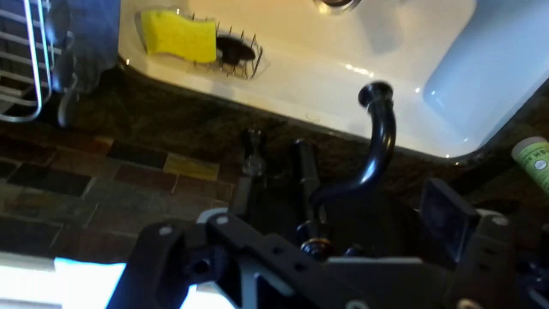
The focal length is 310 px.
How much further from the camera does the surface at (460,28) appear to be than the surface at (244,112) (centimeters)? Use a full sentence. -> The distance from the camera to the surface at (460,28) exceeds that to the surface at (244,112) by 10.5 cm.
How far is the surface at (167,55) from where the picture was taken (centimeters)? Use a full sentence. -> The z-distance from the camera to the surface at (167,55) is 56.0 cm.
What's the distance between the surface at (469,280) and the surface at (74,71) (centimeters)? Use a full sentence. -> Taking depth into account, the surface at (469,280) and the surface at (74,71) are 55.8 cm apart.
